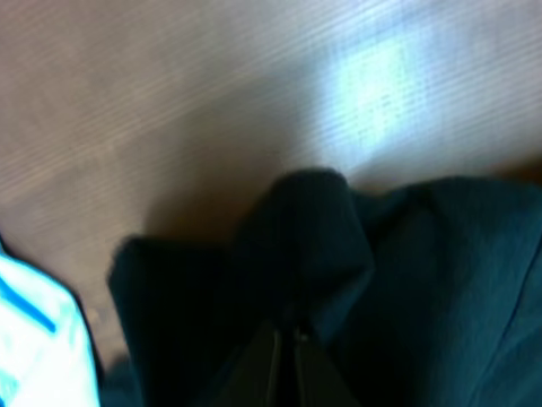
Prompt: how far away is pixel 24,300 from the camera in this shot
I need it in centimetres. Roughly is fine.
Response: 25 centimetres

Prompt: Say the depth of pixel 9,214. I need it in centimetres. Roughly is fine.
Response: 25 centimetres

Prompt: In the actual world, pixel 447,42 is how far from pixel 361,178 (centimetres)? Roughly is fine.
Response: 9 centimetres

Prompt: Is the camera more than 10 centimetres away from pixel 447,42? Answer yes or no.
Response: yes

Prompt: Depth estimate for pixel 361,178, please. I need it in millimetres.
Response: 220 millimetres

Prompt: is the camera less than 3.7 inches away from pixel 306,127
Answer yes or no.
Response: no

